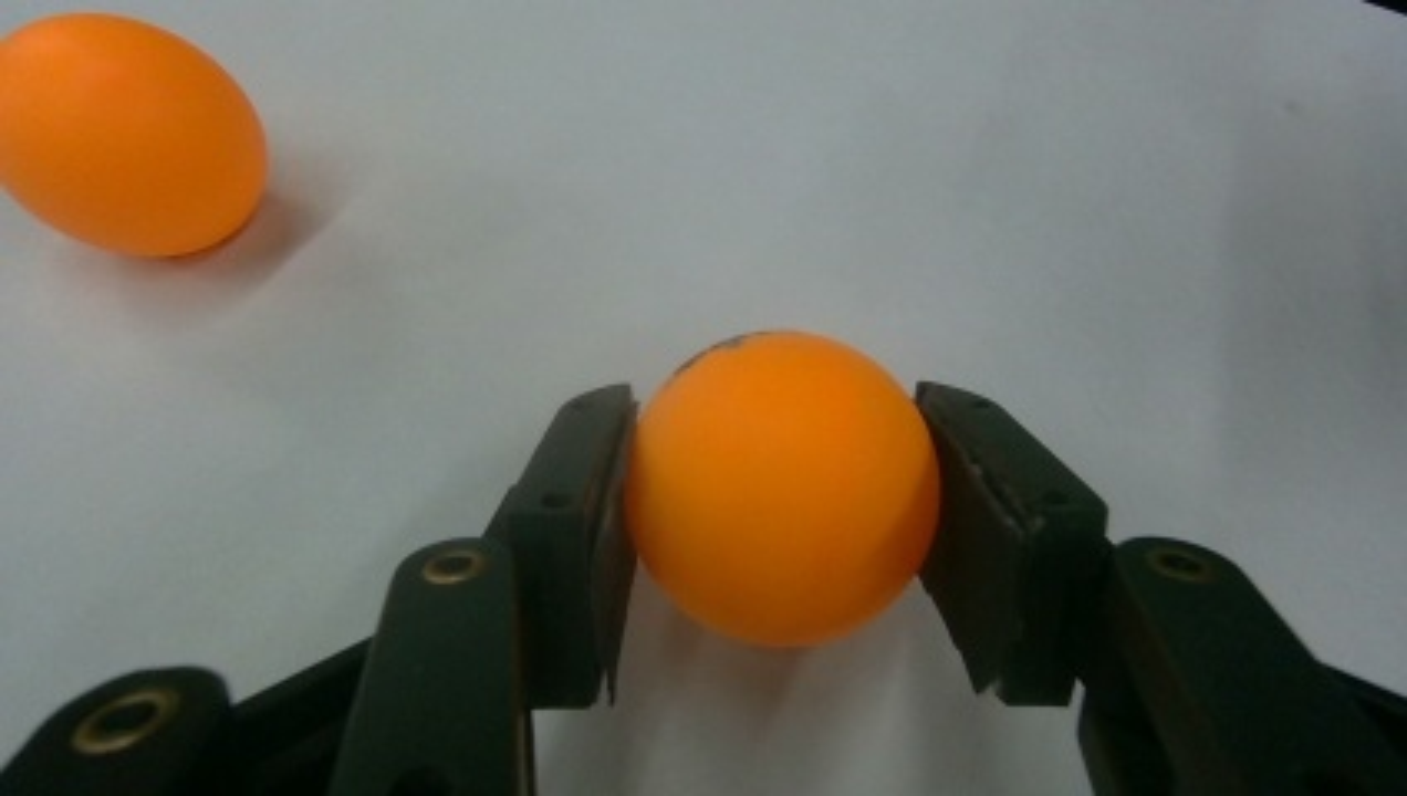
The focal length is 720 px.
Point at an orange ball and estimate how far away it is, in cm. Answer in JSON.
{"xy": [784, 459], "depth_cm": 6.7}
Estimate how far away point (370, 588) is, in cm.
10.9
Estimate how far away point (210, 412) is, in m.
0.12
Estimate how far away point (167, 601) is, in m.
0.10
